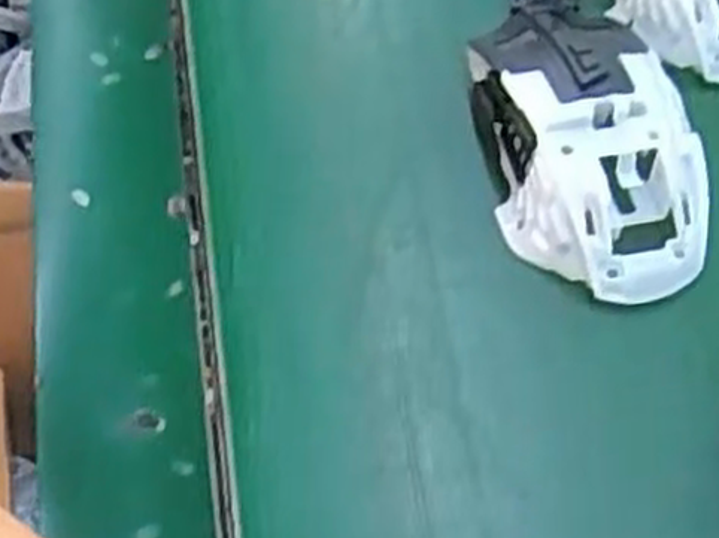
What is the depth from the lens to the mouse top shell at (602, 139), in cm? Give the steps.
Opposite edges: (606, 19), (606, 305)
Real size across the view ≈ 9.4 cm
Size in pixels = 305 − 19 = 286 px
Focal length ≈ 1190 px
Depth = focal length × real size / size in pixels = 1190 × 9.4 / 286 = 39.1 cm
